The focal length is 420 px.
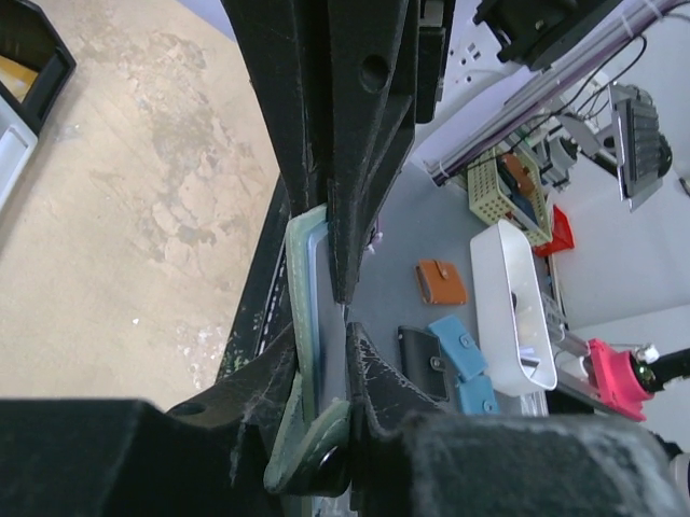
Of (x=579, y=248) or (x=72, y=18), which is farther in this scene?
(x=579, y=248)

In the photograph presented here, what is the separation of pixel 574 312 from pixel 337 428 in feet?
10.29

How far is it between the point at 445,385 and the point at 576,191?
10.335ft

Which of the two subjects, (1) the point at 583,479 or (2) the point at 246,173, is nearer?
(1) the point at 583,479

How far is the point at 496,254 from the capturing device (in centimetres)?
79.7

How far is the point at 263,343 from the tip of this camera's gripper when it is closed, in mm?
368

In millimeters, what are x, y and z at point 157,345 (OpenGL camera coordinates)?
(-195, -84, -422)

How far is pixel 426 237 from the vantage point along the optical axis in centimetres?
79.8

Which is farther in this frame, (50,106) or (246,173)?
(246,173)

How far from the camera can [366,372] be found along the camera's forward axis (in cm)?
9.6

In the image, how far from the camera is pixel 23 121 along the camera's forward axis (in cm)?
39.0

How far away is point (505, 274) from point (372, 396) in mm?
730

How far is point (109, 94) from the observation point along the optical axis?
20.27 inches

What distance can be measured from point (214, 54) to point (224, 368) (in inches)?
19.86

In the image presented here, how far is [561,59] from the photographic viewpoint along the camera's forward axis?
707 mm

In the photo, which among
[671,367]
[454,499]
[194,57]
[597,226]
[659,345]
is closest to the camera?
[454,499]

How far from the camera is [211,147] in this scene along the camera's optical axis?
22.87 inches

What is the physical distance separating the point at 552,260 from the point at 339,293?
3.35m

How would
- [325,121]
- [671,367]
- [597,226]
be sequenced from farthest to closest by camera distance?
1. [597,226]
2. [671,367]
3. [325,121]

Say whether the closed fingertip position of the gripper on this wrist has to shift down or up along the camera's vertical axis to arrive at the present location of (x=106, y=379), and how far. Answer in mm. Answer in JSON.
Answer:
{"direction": "down", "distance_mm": 83}

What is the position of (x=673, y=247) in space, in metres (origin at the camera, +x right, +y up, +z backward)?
(1.910, 0.088, -2.451)

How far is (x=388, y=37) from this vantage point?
106mm

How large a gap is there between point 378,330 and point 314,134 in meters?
0.51

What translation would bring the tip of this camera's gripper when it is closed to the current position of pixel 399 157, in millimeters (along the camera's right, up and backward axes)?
(28, 67, -22)

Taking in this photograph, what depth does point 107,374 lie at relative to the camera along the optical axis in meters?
0.38

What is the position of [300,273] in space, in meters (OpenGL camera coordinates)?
(-0.013, -0.003, -0.111)

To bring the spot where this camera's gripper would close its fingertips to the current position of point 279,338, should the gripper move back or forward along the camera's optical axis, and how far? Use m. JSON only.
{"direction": "back", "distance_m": 0.026}
